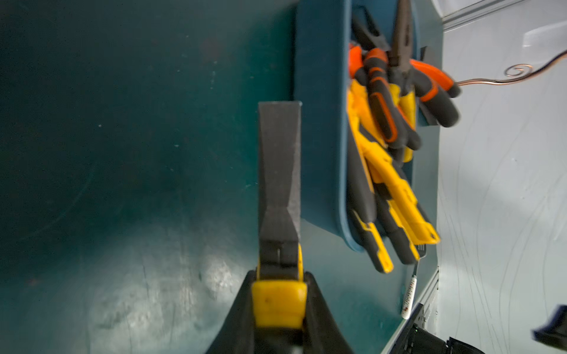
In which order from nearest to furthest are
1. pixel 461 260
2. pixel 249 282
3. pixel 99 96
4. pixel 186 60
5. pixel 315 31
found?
pixel 249 282 < pixel 99 96 < pixel 186 60 < pixel 315 31 < pixel 461 260

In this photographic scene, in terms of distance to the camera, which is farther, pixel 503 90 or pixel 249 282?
pixel 503 90

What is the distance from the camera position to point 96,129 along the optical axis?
4.10 inches

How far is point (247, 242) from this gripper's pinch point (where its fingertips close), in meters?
0.079

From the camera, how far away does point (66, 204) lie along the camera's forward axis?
98 mm

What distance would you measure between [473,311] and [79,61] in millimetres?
995

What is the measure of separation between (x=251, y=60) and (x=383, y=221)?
18.1 cm

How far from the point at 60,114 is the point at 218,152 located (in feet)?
0.266

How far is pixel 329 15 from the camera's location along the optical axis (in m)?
0.147

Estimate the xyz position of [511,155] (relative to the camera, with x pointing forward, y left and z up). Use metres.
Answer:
(0.528, -0.616, 0.037)

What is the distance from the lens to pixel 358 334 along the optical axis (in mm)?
309

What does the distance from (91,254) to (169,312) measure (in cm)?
6.0

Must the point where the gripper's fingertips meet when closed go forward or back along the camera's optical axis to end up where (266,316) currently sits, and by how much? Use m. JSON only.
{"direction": "back", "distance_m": 0.026}

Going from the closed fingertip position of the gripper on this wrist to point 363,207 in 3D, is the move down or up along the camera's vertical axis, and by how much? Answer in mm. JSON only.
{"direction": "up", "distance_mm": 26}

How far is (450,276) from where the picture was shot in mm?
655

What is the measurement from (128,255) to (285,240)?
104 millimetres

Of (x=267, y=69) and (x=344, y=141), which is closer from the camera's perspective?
(x=344, y=141)

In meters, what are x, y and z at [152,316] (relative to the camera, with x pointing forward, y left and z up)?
(0.125, 0.080, -0.086)

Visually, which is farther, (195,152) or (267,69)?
(267,69)

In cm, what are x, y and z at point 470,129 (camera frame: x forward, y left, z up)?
(57.8, -55.5, 11.2)

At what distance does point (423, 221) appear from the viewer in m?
0.153

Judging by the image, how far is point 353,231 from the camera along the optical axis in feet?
0.512

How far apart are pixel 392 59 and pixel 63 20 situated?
0.227 meters

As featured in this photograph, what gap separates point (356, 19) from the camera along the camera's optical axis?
203 millimetres

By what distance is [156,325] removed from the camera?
12.7 centimetres

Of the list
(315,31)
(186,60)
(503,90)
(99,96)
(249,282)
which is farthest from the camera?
(503,90)

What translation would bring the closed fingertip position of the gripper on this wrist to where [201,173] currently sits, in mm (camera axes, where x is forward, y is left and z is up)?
(46, 56, 49)
